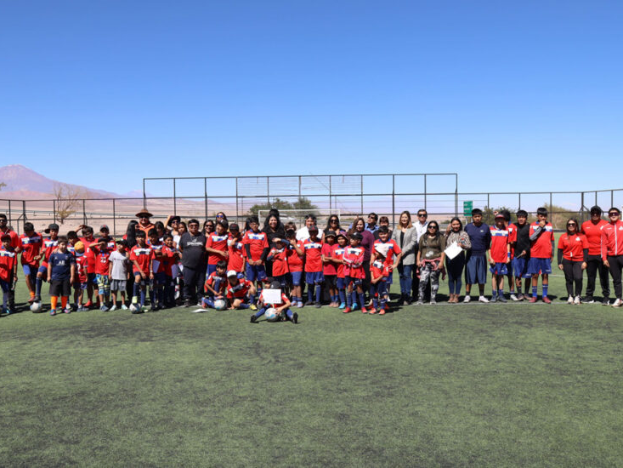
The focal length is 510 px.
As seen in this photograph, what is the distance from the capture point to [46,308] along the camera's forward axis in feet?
31.4

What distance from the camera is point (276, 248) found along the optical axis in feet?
31.6

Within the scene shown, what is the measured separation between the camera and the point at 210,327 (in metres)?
7.87

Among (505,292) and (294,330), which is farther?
(505,292)

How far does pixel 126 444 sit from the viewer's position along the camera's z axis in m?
3.77

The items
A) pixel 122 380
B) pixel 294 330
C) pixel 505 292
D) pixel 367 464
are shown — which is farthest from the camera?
pixel 505 292

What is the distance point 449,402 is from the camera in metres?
4.70

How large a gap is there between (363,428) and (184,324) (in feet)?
15.2

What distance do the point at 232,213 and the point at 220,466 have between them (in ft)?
134

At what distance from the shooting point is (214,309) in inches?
372

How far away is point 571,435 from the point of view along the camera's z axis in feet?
13.4

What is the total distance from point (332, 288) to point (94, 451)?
669 centimetres

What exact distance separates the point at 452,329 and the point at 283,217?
20907 millimetres

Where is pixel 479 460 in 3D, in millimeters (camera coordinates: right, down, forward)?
(1168, 1583, 3654)

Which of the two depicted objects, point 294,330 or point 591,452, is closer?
point 591,452

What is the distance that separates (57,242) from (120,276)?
1.46 metres

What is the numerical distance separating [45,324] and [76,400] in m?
3.97

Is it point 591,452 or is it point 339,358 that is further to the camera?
point 339,358

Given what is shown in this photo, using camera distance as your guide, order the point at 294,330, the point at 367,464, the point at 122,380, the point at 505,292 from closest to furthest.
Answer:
the point at 367,464, the point at 122,380, the point at 294,330, the point at 505,292

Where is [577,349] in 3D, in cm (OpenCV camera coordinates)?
(331, 144, 662)

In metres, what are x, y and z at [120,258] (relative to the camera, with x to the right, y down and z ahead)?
(-3.54, 0.45, 9.24)

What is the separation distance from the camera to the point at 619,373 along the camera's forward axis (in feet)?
18.5

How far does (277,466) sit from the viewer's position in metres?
3.50
